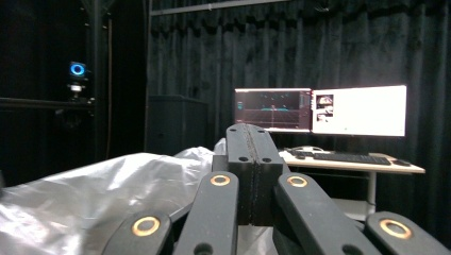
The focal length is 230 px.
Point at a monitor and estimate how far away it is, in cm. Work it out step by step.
Pixel: (274, 108)
Opposite edges: (234, 110), (311, 110)
Apparent size = 311 - 234 = 77 px
Actual size ~ 60.2 cm
Distance from the camera = focal length * actual size / apparent size = 230 * 60.2 / 77 = 179.8 cm
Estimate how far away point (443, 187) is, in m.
1.732
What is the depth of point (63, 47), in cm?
126.6
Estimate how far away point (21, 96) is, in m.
1.119
